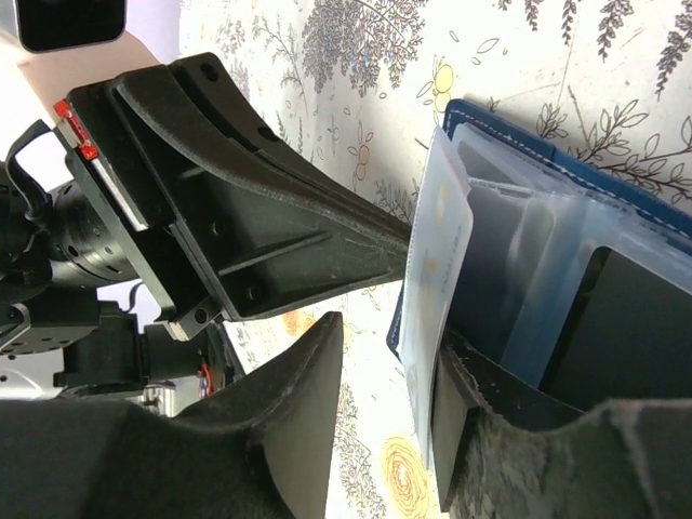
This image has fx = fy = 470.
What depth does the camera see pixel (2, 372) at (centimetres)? Maybe 40.6 centimetres.
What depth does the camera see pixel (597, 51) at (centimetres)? Maybe 11.1 centimetres.
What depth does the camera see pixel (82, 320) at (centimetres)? Maybe 27.5 centimetres.
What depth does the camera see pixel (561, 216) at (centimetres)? Maybe 12.0 centimetres.
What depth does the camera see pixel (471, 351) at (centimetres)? Maybe 10.4 centimetres.
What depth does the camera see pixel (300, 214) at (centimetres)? Maybe 17.4 centimetres.
